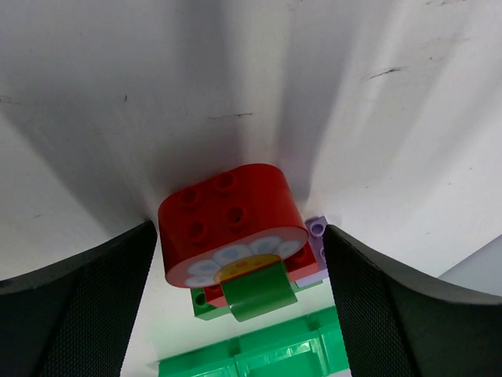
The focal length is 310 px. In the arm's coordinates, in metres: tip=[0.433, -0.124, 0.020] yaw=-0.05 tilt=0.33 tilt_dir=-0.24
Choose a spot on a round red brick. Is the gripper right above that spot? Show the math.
Round red brick: pixel (231, 220)
Spot straight below the gripper: (237, 226)
Gap right in the image: about -0.005 m
Gap up in the image: about 0.028 m
Image right, in the arm's axes = (cos(yaw), sin(yaw)) = (cos(-0.05), sin(-0.05)) = (0.999, -0.050)
Image up, in the arm's axes = (-sin(yaw), cos(yaw)) = (0.050, 0.999)
Move = gap right * image right + gap up * image up = -0.005 * (0.999, -0.050) + 0.028 * (0.050, 0.999) = (-0.004, 0.028) m
Target = tip + move = (0.433, -0.124) + (-0.004, 0.028) = (0.429, -0.096) m
Distance to move = sqrt((-0.004)^2 + 0.028^2) = 0.028 m
Lined up (within 0.02 m)? 0.028 >= 0.02, so no
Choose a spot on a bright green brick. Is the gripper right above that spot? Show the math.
Bright green brick: pixel (259, 353)
Spot straight below the gripper: (237, 226)
Gap right in the image: about 0.016 m
Gap up in the image: about -0.335 m
Image right, in the arm's axes = (cos(yaw), sin(yaw)) = (cos(-0.05), sin(-0.05)) = (0.999, -0.050)
Image up, in the arm's axes = (-sin(yaw), cos(yaw)) = (0.050, 0.999)
Move = gap right * image right + gap up * image up = 0.016 * (0.999, -0.050) + (-0.335) * (0.050, 0.999) = (-0.001, -0.335) m
Target = tip + move = (0.433, -0.124) + (-0.001, -0.335) = (0.432, -0.459) m
Distance to move = sqrt((-0.001)^2 + (-0.335)^2) = 0.335 m
Lined up (within 0.02 m)? 0.335 >= 0.02, so no
